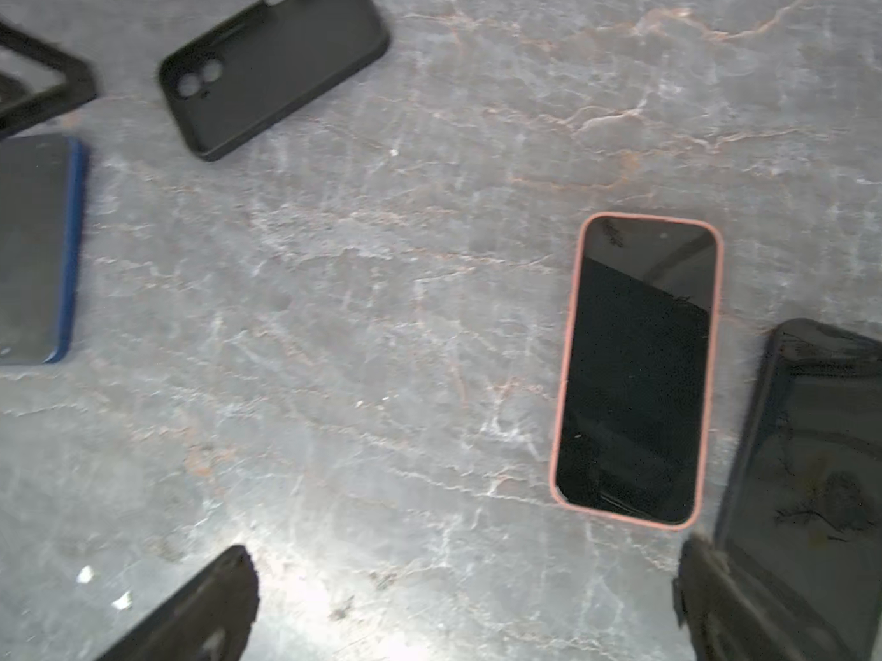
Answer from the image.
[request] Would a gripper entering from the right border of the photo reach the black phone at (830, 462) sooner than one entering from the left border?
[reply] Yes
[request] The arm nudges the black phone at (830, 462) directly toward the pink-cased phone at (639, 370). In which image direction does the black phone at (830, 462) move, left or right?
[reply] Left
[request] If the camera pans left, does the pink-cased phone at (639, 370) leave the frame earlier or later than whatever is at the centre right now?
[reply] Earlier
